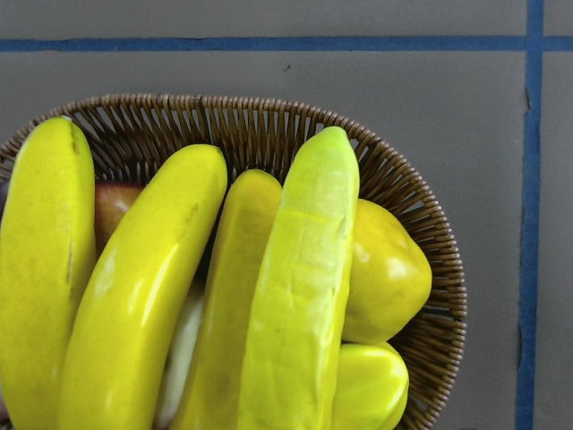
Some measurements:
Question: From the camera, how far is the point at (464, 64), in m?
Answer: 0.268 m

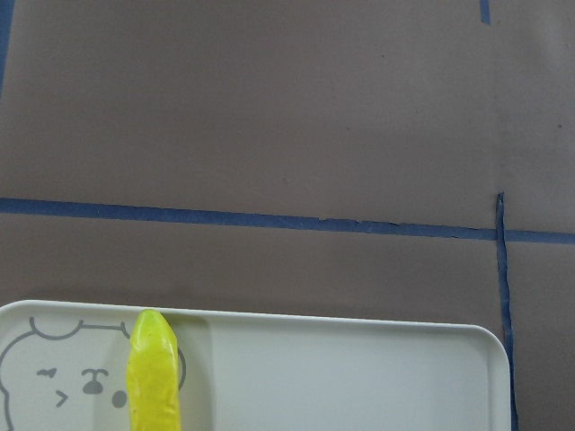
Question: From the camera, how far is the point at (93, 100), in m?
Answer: 0.302 m

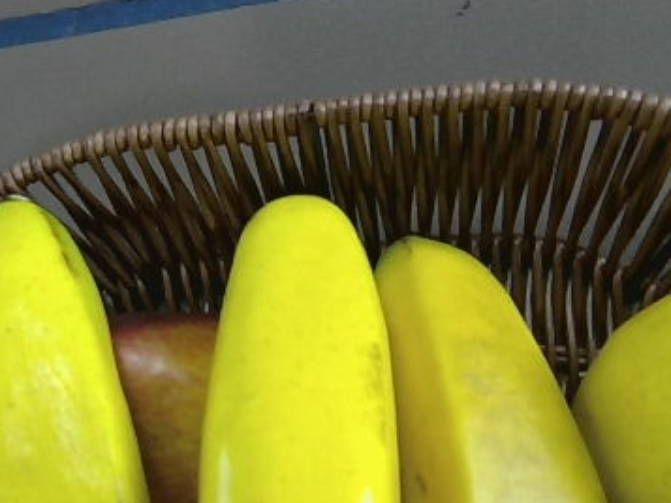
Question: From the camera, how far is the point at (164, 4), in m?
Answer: 0.286 m

